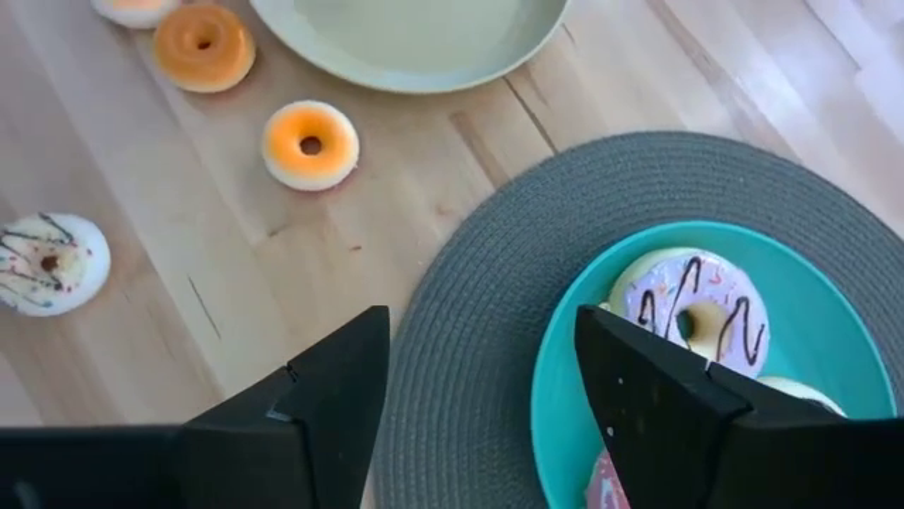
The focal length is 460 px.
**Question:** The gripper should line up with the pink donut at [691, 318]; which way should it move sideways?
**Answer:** right

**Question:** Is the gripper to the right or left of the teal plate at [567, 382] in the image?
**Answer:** left

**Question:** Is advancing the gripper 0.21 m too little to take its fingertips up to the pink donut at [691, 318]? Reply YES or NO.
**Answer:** NO.

